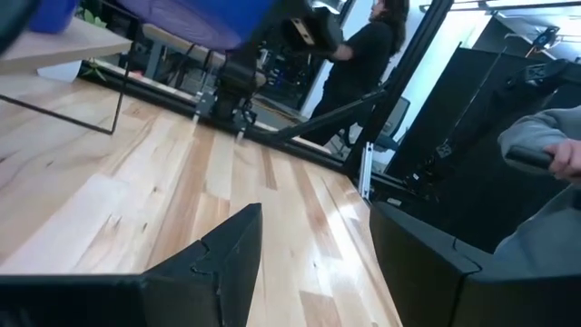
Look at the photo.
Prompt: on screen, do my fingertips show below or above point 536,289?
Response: Above.

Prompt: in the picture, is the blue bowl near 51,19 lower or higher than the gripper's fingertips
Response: Higher.

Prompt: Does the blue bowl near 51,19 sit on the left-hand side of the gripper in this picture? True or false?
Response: True.

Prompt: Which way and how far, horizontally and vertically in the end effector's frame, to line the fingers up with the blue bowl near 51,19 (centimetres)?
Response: 24.3 to the left, 9.3 up

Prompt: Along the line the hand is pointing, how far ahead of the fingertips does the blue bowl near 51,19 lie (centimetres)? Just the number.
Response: 21.4

